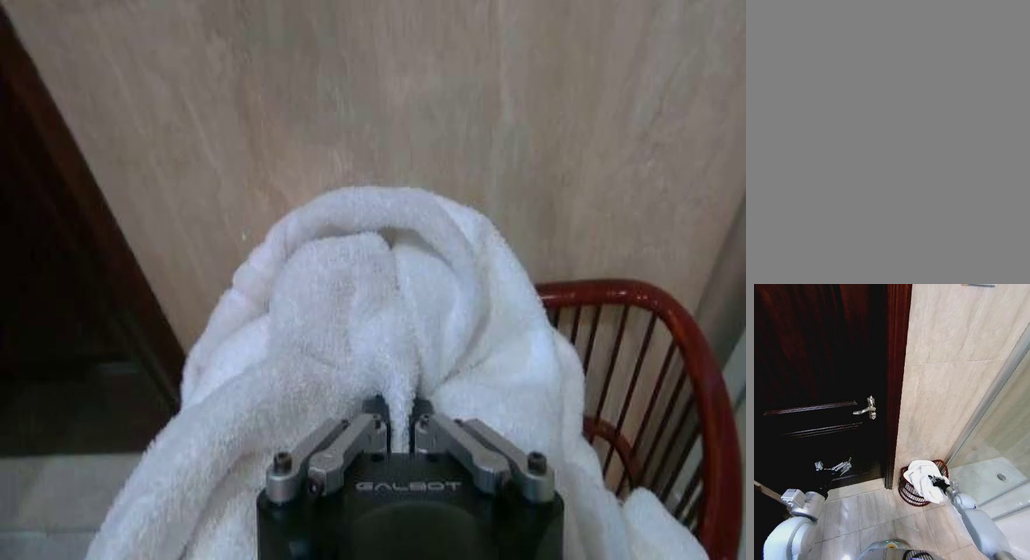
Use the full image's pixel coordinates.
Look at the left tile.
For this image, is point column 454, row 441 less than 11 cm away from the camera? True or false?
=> false
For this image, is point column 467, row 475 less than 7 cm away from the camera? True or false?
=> false
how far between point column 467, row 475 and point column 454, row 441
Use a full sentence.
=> Measured point to point, point column 467, row 475 and point column 454, row 441 are 1.5 cm apart.
